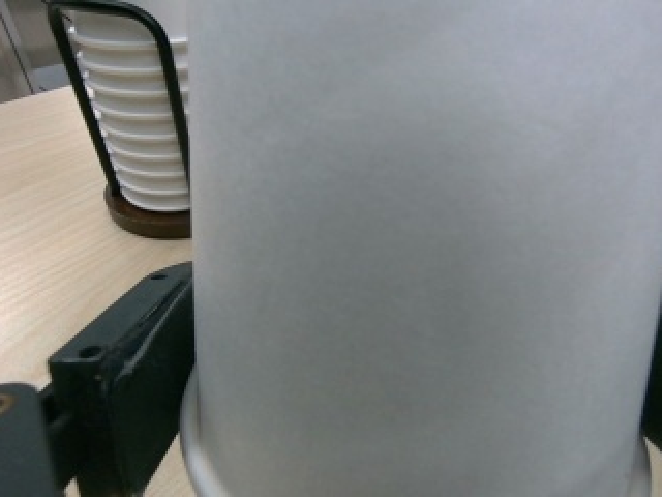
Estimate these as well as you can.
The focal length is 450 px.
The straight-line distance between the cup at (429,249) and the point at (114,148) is 266 mm.
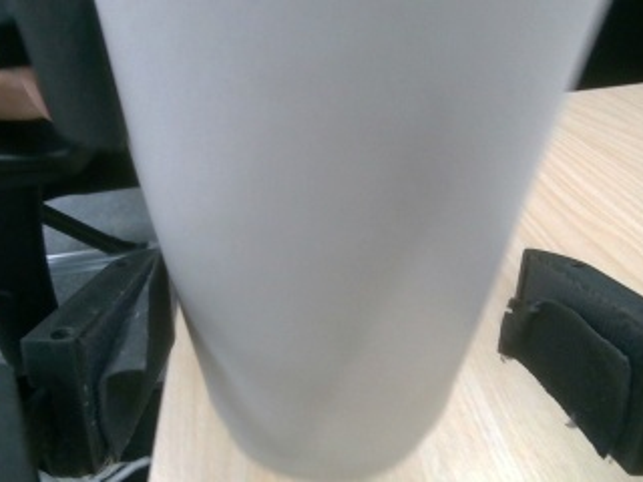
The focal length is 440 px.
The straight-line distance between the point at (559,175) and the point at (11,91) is 369 mm.
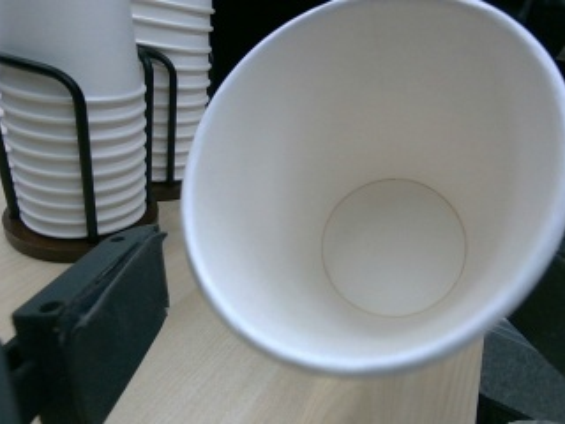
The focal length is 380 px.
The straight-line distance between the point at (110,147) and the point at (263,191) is 182 mm.
